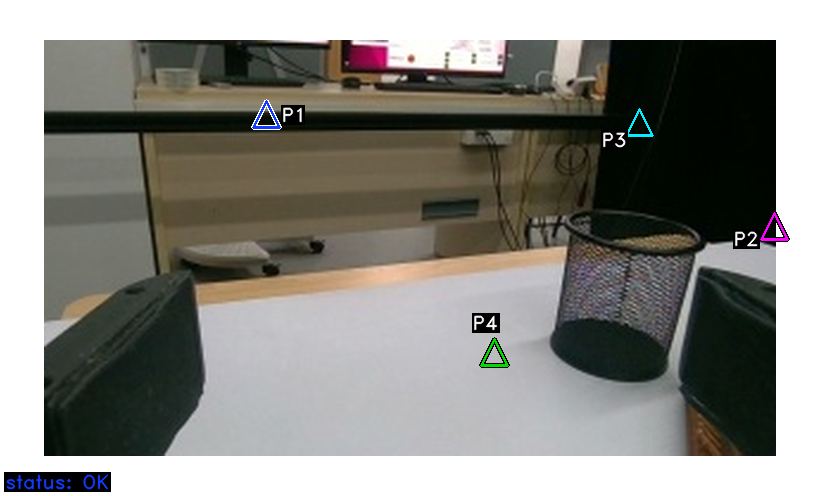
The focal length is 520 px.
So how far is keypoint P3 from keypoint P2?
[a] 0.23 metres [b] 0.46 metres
b
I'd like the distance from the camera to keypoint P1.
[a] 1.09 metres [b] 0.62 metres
a
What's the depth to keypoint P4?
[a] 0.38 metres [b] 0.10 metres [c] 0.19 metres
a
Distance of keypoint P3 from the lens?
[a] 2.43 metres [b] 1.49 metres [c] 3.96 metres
b
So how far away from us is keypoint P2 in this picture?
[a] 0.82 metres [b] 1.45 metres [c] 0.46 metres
b
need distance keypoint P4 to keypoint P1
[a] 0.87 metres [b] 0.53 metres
a
